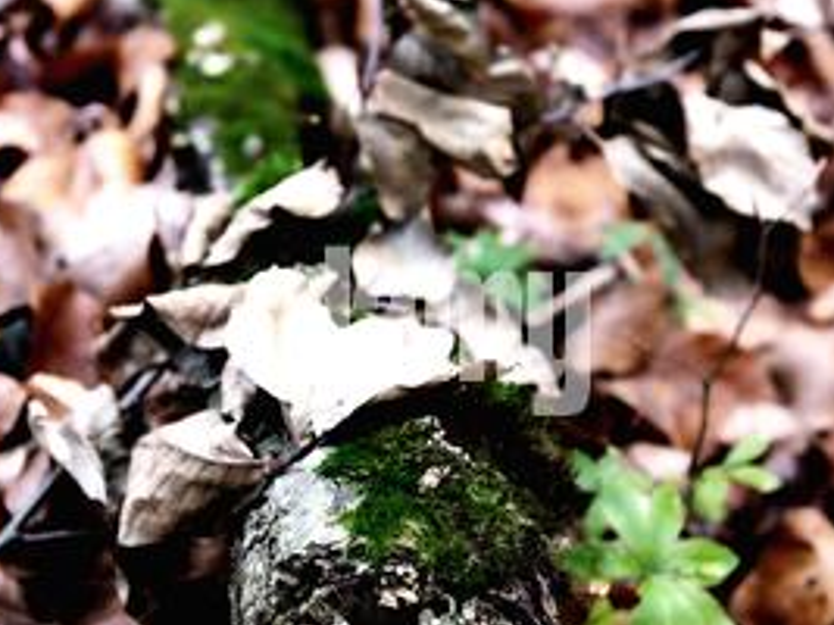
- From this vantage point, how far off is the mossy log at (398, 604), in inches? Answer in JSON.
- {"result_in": 23.4}
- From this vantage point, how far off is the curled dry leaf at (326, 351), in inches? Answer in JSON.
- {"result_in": 24.6}
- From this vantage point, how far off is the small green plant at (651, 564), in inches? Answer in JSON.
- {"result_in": 27.5}
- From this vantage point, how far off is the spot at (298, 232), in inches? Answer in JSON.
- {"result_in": 27.8}
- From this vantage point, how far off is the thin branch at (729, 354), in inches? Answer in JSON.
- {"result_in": 31.3}
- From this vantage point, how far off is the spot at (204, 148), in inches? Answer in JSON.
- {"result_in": 32.3}
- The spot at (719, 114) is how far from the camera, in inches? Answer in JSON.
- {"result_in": 29.8}
